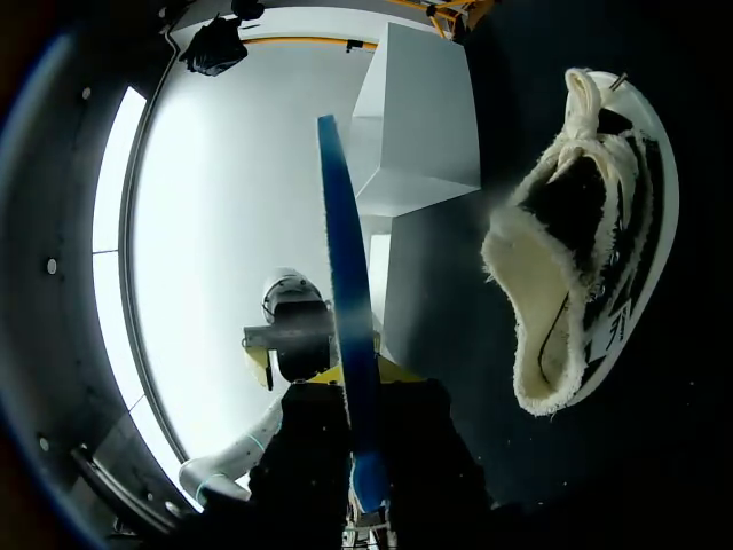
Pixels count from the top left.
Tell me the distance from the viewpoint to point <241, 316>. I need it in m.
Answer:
approximately 1.44 meters
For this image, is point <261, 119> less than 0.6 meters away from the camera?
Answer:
no
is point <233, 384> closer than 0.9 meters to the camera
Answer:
no
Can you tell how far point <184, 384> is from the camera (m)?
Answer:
approximately 1.35 meters
